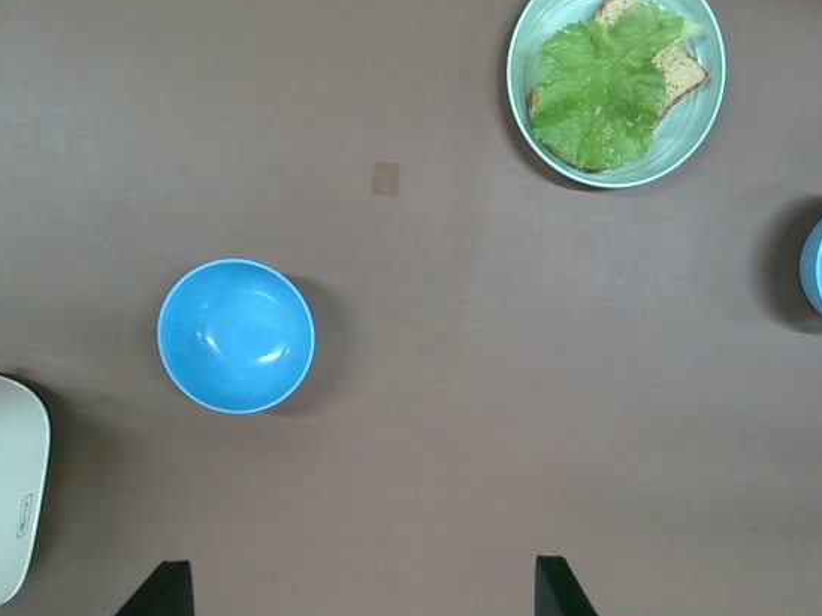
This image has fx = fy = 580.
Should a planner that only sees the right half of the picture be able to grasp the blue bowl at x=235, y=328?
(1) no
(2) yes
(1) no

Measuring x from the photo's centre, increasing to the left, is the blue bowl at x=235, y=328's horizontal error negative or positive?
(1) negative
(2) positive
(2) positive

